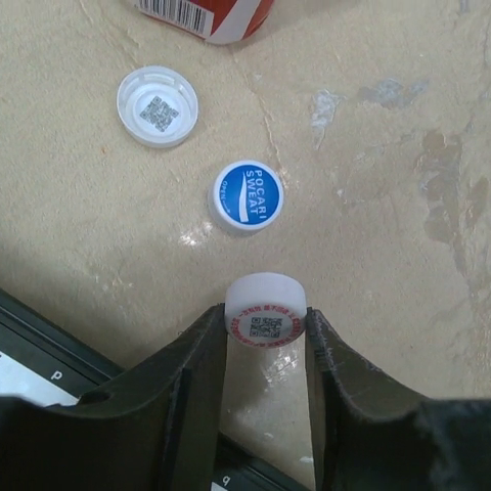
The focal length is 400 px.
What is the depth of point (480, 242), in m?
0.211
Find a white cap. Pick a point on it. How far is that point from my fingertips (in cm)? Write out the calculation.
Where the fingertips would meet: pixel (264, 314), depth ≈ 14.8 cm
White cap: pixel (155, 99), depth ≈ 15.7 cm
Forward = object depth - fingertip depth = 15.7 - 14.8 = 0.9 cm
Right of the fingertips ≈ -4.4 cm
Down from the fingertips ≈ -8.3 cm
Distance = √(forward² + right² + down²) = √(0.9² + (-4.4)² + (-8.3)²) = 9.4 cm
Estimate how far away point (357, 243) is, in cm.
18.9
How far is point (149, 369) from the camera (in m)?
0.087
